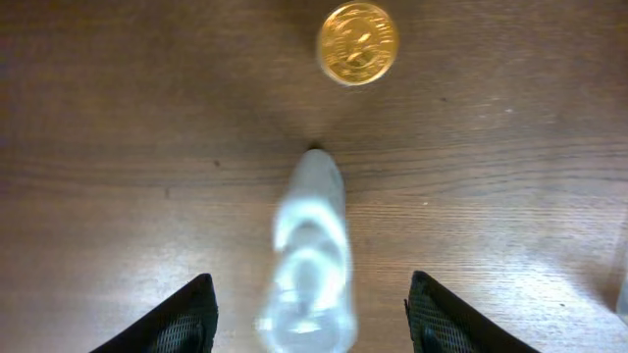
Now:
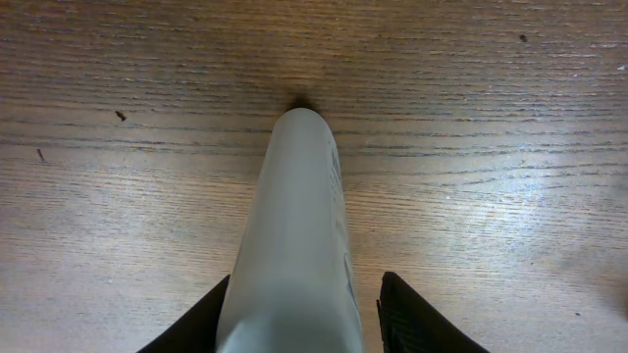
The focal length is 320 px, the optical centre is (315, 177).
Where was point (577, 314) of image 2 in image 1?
[562, 305]
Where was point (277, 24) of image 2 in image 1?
[305, 105]
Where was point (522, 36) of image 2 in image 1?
[444, 99]
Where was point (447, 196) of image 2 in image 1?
[425, 203]
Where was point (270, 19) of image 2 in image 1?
[301, 103]
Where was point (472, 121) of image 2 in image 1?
[428, 149]
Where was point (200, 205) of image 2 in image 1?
[260, 221]
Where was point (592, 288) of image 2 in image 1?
[563, 277]
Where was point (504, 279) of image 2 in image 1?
[488, 272]
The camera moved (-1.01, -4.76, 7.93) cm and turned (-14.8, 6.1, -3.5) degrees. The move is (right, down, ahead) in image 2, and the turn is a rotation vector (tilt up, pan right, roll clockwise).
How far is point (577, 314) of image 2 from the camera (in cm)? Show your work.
Match in image 1: (562, 305)
Lens distortion: small
Without the rotation = (562, 305) rotated by (14.8, -6.1, 3.5) degrees = (493, 223)
Parallax in y = 223 - 314 = -91 px
Pixels from centre = 223 - 177 = 46 px
Depth = (focal length × move down - pixels from centre × move ahead) / parallax = (320 × (-4.76) - 46 × 7.93) / (-91) = (-1523.2 - 364.78) / (-91) = -1887.98 / (-91) = 20.7 cm
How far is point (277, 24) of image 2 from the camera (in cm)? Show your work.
Match in image 1: (305, 105)
Lens distortion: small
Without the rotation = (305, 105) rotated by (14.8, -6.1, 3.5) degrees = (275, 8)
Parallax in y = 8 - 24 = -16 px
Pixels from centre = 8 - 177 = -169 px
Depth = (focal length × move down - pixels from centre × move ahead) / parallax = (320 × (-4.76) - (-169) × 7.93) / (-16) = (-1523.2 - (-1340.17)) / (-16) = -183.03 / (-16) = 11.4 cm
